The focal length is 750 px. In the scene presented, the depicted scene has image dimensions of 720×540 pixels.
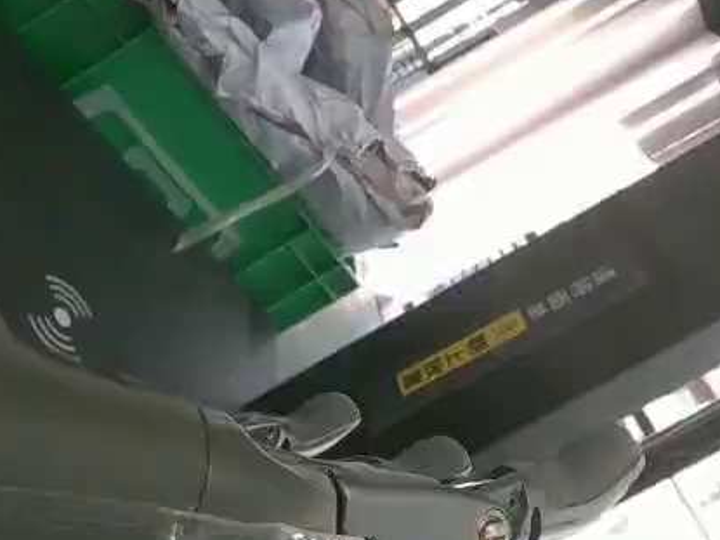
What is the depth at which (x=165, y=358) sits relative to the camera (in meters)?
0.53

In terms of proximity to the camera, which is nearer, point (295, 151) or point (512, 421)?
point (512, 421)

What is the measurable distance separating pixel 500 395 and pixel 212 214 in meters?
0.34

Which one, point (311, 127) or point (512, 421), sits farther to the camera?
point (311, 127)

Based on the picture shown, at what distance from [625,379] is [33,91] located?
46.0 cm

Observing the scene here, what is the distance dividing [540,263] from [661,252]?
8.6 centimetres

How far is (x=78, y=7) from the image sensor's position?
23.19 inches

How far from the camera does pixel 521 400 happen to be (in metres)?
0.45

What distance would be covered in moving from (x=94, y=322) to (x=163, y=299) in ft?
0.33

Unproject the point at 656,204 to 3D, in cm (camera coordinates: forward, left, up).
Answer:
(49.9, -20.5, 4.6)

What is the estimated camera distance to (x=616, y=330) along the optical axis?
0.44 meters

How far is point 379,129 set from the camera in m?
0.66

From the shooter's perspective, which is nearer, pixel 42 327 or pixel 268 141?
pixel 42 327

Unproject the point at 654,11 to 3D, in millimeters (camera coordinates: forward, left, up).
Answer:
(4565, -1876, 1649)

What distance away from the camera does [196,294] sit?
63.4cm

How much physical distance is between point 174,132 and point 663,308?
0.42m

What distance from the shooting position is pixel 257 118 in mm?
610

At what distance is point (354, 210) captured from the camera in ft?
2.17

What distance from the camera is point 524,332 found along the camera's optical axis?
482 millimetres

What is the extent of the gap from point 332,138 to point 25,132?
22.3 centimetres

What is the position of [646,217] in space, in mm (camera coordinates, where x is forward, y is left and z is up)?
(495, -196, 36)
